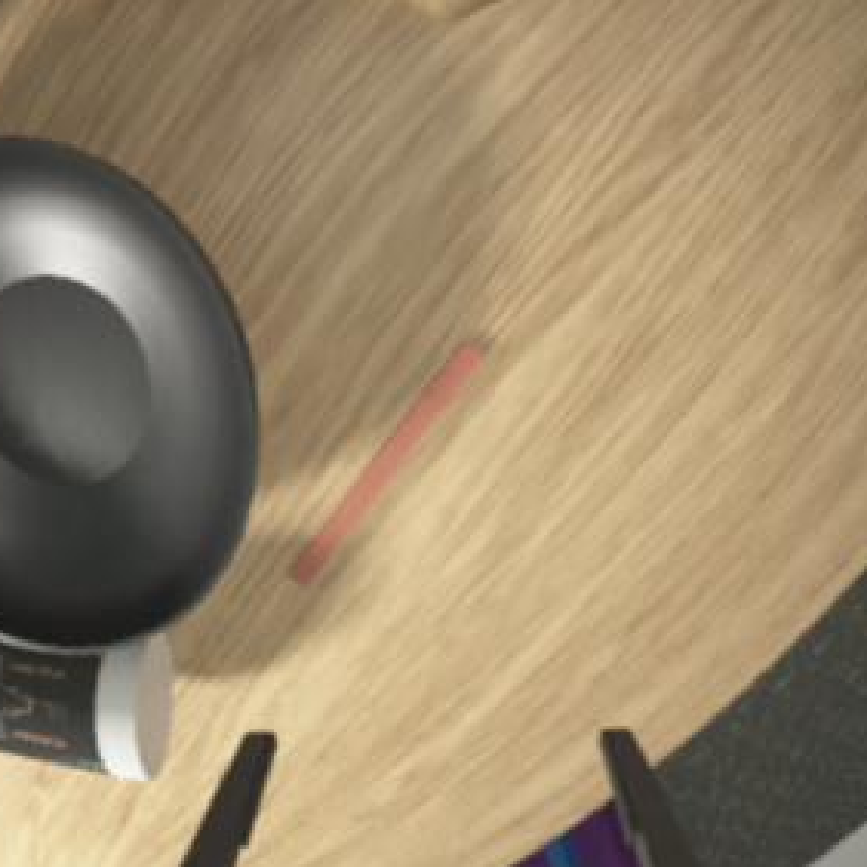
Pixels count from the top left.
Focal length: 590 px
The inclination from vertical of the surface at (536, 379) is 90 deg.
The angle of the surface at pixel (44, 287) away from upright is 88 deg.
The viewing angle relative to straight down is 24 deg.
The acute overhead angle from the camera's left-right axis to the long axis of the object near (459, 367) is 53 deg.
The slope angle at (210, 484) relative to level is 40 deg.
